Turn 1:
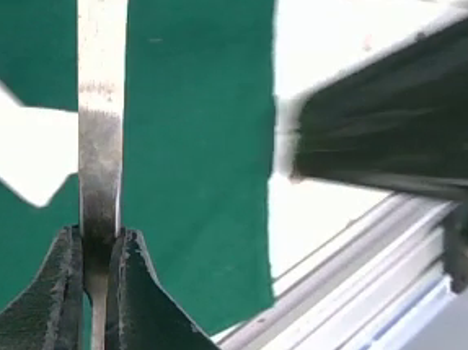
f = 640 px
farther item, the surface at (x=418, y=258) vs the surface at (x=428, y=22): the surface at (x=418, y=258)
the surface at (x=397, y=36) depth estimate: 14.6in
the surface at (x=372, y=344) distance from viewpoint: 17.7in
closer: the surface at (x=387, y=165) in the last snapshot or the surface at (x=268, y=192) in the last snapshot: the surface at (x=387, y=165) in the last snapshot
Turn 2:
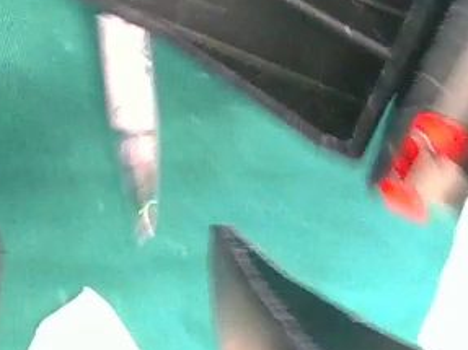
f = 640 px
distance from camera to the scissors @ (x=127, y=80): 6.9in
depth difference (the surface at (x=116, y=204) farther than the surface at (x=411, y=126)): 3.2in
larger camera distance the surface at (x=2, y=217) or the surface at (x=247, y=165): the surface at (x=247, y=165)
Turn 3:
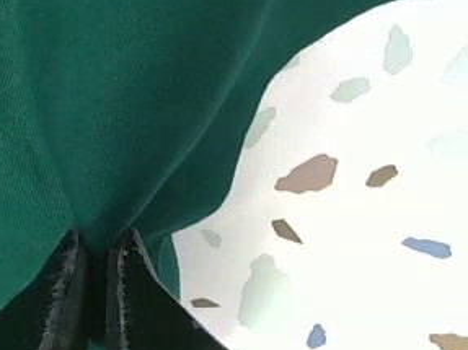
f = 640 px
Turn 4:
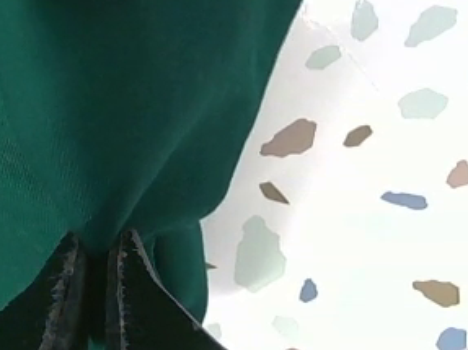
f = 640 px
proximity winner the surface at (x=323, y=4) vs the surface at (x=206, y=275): the surface at (x=323, y=4)
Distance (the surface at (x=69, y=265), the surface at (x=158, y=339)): 1.4in
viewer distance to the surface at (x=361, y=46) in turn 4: 8.3in
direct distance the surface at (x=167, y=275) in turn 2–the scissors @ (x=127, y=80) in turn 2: 2.7in
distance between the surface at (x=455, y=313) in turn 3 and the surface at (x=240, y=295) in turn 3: 2.9in
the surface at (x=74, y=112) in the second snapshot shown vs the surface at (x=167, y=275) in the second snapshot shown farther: the surface at (x=167, y=275) in the second snapshot shown
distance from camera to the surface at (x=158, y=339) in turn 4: 3.3in
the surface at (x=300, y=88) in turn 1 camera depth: 12.7in
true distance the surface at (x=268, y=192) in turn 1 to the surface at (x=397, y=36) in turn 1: 4.9in
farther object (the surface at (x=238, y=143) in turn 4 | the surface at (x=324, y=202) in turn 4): the surface at (x=324, y=202) in turn 4
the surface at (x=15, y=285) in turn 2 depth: 7.2in
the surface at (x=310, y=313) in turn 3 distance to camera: 9.3in
